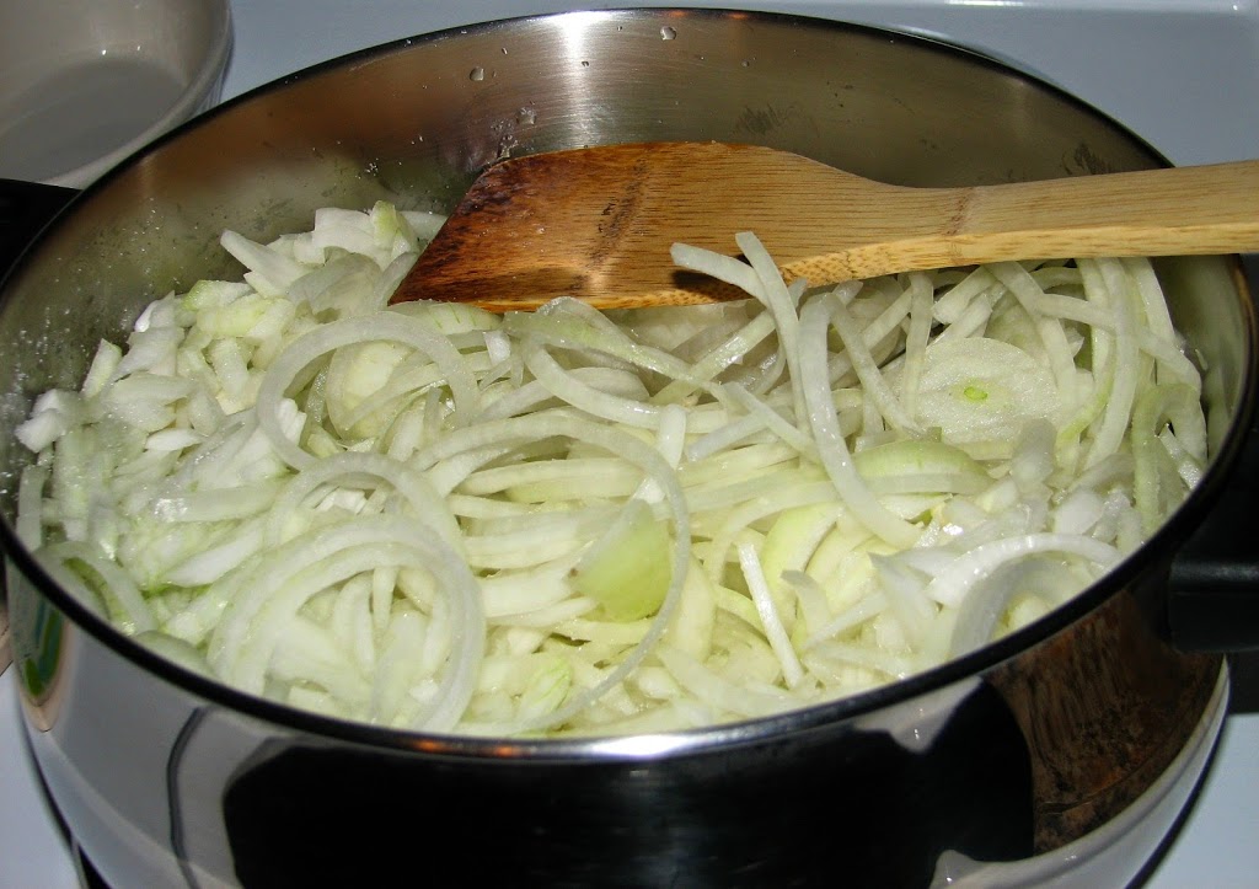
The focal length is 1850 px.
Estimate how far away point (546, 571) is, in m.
0.401
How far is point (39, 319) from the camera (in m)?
0.436
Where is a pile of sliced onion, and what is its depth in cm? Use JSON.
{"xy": [609, 477], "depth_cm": 41.8}
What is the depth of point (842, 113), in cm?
49.7
